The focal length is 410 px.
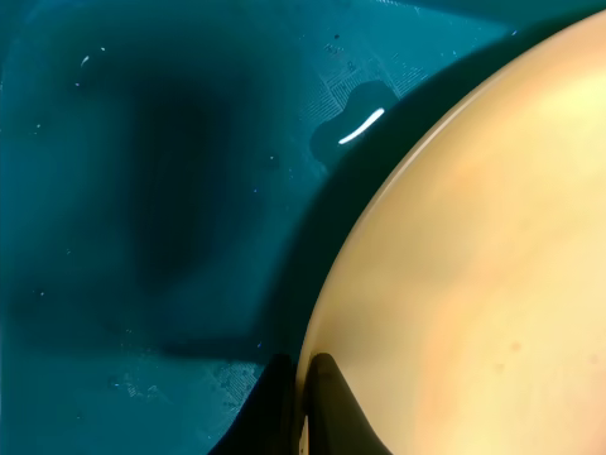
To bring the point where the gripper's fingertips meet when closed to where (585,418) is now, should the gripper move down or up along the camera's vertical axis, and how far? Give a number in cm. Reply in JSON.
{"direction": "down", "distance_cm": 2.1}

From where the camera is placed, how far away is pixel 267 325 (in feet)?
0.330

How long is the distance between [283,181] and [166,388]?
0.059 meters

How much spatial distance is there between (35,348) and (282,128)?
0.252 feet

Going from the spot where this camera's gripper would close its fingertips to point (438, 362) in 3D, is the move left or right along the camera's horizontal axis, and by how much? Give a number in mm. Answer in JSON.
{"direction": "right", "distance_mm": 36}

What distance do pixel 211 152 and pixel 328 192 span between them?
0.027m

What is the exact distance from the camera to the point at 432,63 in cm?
8.9

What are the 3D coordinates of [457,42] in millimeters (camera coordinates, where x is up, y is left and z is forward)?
(40, -34, 88)

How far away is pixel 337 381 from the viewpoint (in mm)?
78

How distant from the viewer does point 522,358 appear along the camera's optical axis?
10.9 cm

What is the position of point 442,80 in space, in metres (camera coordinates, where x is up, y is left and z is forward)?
(0.032, -0.030, 0.089)

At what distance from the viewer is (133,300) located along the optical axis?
0.095 meters

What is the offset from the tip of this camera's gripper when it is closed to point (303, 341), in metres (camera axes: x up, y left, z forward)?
(0.007, -0.001, 0.003)

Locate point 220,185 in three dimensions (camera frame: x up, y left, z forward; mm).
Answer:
(9, 18, 92)

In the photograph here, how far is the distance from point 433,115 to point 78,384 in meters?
0.104

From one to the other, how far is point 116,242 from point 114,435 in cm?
5.1

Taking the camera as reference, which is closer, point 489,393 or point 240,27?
point 240,27

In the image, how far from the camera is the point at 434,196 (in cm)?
9.5

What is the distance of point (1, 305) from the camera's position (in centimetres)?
9.2

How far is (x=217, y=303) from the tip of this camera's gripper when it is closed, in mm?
25

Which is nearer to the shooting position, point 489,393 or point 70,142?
point 70,142

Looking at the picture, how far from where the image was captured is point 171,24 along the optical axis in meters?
0.083

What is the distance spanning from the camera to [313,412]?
70mm

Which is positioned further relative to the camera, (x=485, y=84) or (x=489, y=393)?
(x=489, y=393)
